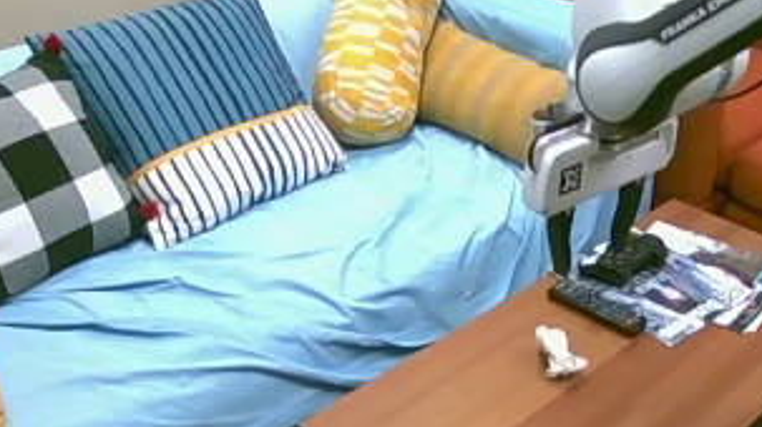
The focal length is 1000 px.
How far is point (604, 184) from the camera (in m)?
1.058
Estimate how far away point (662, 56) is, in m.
0.814
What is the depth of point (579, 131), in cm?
100.8
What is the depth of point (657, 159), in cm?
109.9
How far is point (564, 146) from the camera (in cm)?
99.0
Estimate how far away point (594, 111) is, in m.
0.870
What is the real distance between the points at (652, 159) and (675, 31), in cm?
30.1
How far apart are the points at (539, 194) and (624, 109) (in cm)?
17.7
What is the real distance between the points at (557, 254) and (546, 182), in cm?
12.4
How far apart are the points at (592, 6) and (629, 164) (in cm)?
19.5
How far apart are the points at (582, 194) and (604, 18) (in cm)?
18.7
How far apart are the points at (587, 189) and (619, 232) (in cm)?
11.7
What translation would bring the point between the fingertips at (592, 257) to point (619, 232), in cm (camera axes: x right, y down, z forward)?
3.2, -2.9, 0.6
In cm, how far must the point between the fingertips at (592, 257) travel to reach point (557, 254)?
5.7
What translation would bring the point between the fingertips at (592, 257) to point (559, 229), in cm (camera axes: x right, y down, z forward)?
-4.2, -2.6, -7.0
